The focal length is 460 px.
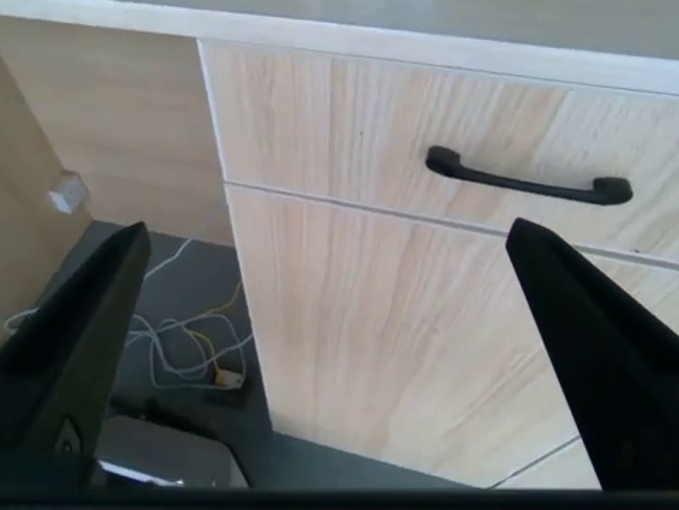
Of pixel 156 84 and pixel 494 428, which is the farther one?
pixel 156 84

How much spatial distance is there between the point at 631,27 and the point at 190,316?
122.6 centimetres

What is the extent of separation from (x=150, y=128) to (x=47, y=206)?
44.5 centimetres

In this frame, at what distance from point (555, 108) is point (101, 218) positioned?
147.9cm

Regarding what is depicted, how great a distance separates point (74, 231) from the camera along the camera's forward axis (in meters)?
1.419

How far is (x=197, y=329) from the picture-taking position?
129.8 centimetres

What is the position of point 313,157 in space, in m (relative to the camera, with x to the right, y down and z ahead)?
(-0.023, -0.084, 0.403)

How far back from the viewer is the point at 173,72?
98.3 cm

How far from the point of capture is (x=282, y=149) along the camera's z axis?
402 mm

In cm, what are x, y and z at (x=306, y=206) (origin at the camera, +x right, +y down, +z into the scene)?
(-3.2, -4.7, 45.0)

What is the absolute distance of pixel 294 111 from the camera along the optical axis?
0.369m

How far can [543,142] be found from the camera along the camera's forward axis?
0.344 m

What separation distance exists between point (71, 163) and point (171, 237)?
361mm

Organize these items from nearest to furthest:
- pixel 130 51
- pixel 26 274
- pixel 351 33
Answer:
pixel 351 33 < pixel 130 51 < pixel 26 274

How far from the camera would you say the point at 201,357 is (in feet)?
4.129

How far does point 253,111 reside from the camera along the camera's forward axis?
0.375m

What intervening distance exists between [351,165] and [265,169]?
8.1 cm

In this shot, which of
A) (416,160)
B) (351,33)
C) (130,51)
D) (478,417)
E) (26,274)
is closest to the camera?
(351,33)

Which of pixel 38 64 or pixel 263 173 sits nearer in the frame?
pixel 263 173

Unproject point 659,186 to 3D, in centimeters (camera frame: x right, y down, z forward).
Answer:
(23.0, -5.0, 35.4)

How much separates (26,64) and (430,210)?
1.093 metres

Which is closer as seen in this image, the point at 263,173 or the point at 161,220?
the point at 263,173

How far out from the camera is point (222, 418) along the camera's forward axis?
1.175 metres
